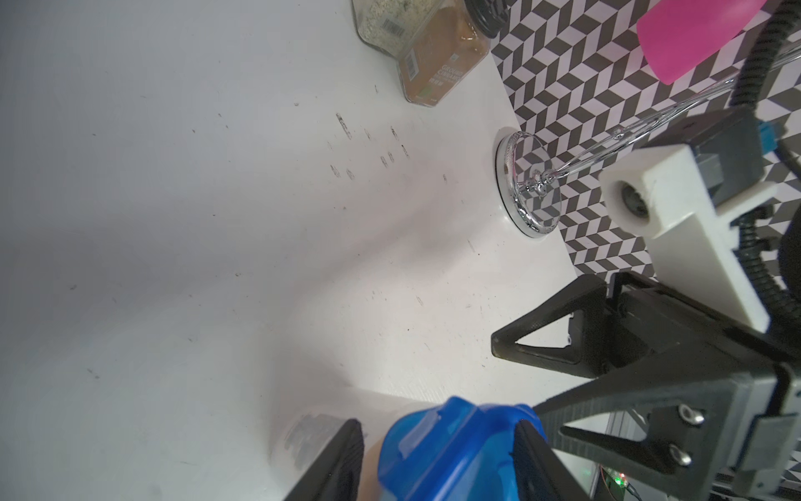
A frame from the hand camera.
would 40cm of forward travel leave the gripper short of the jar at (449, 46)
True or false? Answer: False.
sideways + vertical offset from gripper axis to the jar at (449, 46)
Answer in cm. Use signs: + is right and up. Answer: [+2.1, +14.1]
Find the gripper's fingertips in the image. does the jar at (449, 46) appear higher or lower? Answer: Higher.
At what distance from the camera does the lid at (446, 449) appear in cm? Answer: 8.2
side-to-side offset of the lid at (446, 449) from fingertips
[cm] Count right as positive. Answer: +0.6
